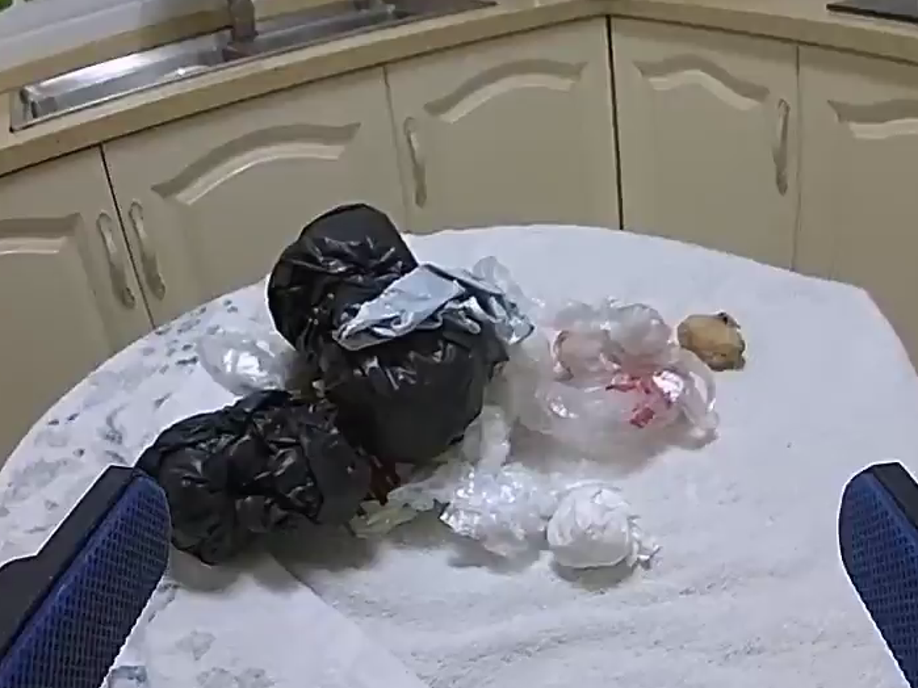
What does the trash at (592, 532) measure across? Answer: 3.8 cm
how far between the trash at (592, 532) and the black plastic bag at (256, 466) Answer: 14.6 cm
